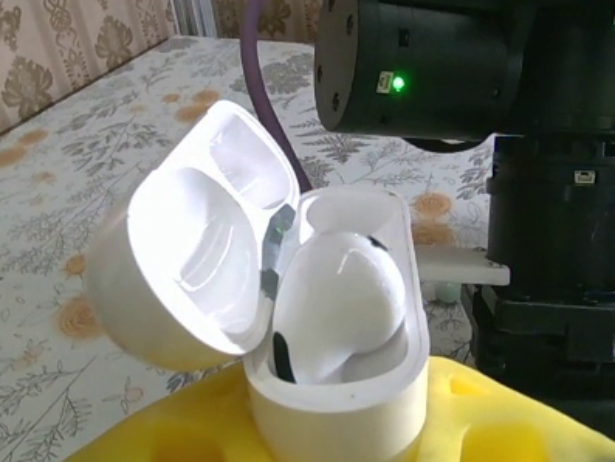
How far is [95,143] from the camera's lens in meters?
0.583

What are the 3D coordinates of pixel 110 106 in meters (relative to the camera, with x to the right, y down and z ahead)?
(-0.211, -0.135, 0.651)

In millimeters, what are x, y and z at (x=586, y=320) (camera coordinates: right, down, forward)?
(90, 28, 192)

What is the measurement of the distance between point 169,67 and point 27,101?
0.167 m

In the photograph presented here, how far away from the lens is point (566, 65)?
205 millimetres

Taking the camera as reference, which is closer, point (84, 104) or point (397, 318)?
point (397, 318)

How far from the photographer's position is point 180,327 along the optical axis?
5.9 cm

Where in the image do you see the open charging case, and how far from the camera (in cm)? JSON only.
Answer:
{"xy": [350, 425], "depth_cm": 6.3}

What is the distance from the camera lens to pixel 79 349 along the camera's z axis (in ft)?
1.197

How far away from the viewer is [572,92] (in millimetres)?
206

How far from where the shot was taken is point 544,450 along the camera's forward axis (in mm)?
67

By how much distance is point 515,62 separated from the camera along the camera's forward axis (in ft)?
0.634

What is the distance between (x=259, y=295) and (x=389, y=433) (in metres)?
0.022

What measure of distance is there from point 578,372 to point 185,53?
2.196ft

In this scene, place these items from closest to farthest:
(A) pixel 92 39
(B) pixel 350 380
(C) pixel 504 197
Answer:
(B) pixel 350 380 → (C) pixel 504 197 → (A) pixel 92 39

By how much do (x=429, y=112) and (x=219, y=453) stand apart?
149 millimetres

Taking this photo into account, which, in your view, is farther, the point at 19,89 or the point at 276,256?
the point at 19,89

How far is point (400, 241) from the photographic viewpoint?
0.298ft
